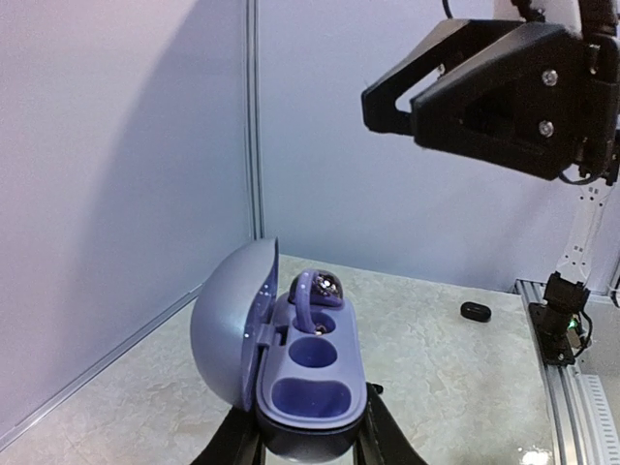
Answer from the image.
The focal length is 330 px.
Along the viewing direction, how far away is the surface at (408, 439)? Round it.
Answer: Somewhere near 0.36m.
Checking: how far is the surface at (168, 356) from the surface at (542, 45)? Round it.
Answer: approx 0.61m
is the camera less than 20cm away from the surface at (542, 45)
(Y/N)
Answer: Y
